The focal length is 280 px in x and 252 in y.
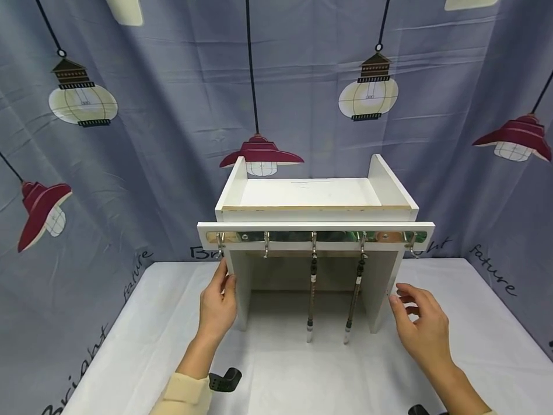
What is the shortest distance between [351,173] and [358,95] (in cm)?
20.0

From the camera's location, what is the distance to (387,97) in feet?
1.860

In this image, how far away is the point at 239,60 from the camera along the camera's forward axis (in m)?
0.528

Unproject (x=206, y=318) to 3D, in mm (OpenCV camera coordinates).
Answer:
(-122, 215, 485)

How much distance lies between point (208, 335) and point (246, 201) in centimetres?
29.7

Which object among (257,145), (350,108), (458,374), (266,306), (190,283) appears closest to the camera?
(458,374)

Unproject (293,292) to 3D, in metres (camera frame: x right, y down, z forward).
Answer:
(0.047, 0.266, 0.778)

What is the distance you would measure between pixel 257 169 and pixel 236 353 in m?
0.477

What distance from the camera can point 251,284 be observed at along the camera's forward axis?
796 millimetres

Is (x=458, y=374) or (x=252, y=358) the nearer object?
(x=458, y=374)

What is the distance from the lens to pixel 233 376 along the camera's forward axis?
0.464 m

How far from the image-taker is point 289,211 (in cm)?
44.6

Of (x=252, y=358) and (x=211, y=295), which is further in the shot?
(x=252, y=358)

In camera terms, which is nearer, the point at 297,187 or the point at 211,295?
the point at 211,295

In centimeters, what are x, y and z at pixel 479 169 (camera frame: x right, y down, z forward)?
(52.4, -10.8, 70.8)

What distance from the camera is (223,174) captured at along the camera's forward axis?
2.202ft

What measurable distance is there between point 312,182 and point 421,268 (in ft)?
1.518

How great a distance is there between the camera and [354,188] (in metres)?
0.650

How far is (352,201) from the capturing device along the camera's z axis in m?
0.598

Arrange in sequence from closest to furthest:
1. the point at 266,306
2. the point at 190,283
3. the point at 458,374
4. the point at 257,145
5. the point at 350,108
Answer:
the point at 458,374
the point at 350,108
the point at 257,145
the point at 266,306
the point at 190,283

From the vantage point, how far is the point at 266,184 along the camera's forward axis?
2.233 ft

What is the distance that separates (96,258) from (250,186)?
386 millimetres

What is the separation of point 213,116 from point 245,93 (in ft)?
0.288
